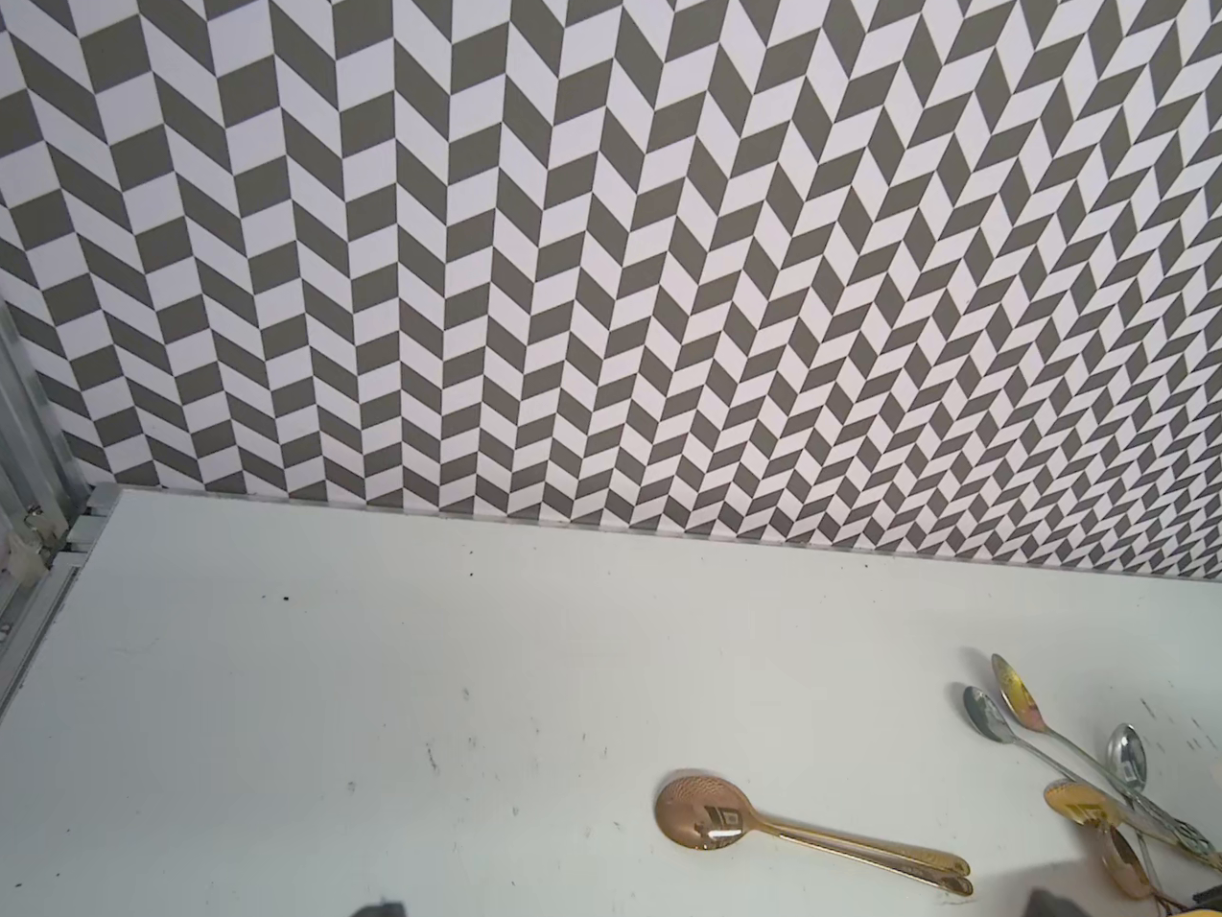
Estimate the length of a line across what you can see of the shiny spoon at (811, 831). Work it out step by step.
Real span ≈ 20.4 cm
Opposite edges: (655, 804), (958, 857)
Span in pixels = sqrt((958 - 655)^2 + (857 - 804)^2) = 308 px
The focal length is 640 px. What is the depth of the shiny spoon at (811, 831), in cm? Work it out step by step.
Depth = focal length * real span / span in pixels = 640 * 20.4 / 308 = 42.4 cm
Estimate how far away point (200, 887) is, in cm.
30.2
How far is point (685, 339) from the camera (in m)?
0.437
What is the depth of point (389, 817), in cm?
34.5
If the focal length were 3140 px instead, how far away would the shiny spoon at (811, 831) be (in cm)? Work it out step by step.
Depth = focal length * real span / span in pixels = 3140 * 20.4 / 308 = 208.0 cm
